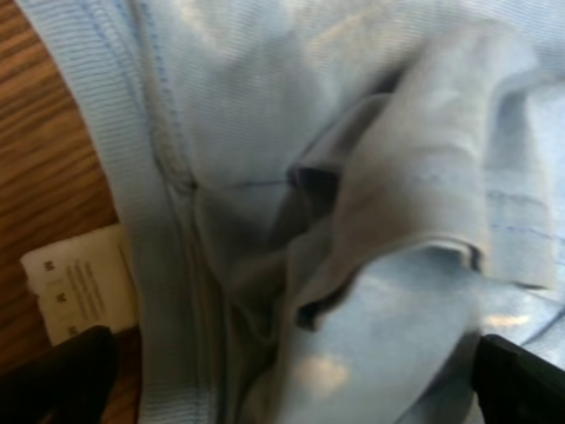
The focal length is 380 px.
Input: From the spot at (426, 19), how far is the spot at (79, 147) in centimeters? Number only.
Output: 10.0
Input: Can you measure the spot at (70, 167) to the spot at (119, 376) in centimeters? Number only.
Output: 5.7
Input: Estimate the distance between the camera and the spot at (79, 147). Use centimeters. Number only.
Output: 10.0
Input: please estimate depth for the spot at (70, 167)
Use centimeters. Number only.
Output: 10.0
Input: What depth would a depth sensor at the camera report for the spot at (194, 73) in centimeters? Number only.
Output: 10.1
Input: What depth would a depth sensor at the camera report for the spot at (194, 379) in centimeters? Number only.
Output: 10.4
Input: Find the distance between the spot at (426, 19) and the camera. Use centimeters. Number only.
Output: 10.4
